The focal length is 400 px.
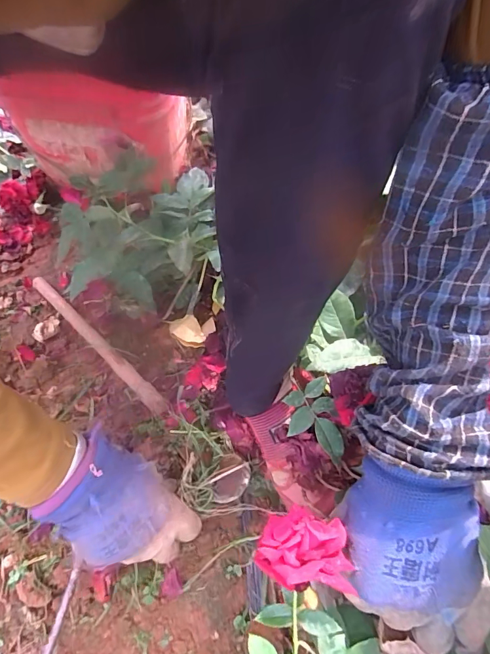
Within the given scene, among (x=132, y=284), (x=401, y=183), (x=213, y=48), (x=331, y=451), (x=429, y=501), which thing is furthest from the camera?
(x=132, y=284)

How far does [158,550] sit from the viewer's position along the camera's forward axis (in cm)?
34.5

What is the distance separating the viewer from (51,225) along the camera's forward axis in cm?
65.6

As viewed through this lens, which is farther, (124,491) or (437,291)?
(124,491)

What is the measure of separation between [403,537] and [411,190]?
206 millimetres

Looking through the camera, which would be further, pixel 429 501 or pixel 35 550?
pixel 35 550

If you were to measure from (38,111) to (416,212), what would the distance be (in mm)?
508

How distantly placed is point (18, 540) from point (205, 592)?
192 mm

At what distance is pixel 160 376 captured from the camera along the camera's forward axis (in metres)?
0.502

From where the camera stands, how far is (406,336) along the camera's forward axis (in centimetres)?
25.2

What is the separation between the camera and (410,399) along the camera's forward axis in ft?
0.765

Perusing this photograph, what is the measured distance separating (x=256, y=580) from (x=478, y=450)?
25.3 centimetres

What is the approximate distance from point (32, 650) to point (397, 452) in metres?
0.373

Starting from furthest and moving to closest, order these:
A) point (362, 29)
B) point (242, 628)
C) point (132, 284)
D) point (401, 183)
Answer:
point (132, 284), point (242, 628), point (401, 183), point (362, 29)

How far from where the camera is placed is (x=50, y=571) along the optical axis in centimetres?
39.2

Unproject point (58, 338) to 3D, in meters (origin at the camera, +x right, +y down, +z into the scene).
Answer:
(-0.251, 0.015, 0.544)

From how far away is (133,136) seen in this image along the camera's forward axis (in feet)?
1.802

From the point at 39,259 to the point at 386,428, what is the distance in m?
0.577

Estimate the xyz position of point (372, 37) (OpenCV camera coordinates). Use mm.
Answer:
(47, -107, 149)

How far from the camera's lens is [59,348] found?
537 mm

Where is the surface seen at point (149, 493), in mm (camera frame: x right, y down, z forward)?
(-80, 139, 338)

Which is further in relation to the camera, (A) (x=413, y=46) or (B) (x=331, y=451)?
(B) (x=331, y=451)

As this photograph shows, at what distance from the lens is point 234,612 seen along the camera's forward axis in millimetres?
373
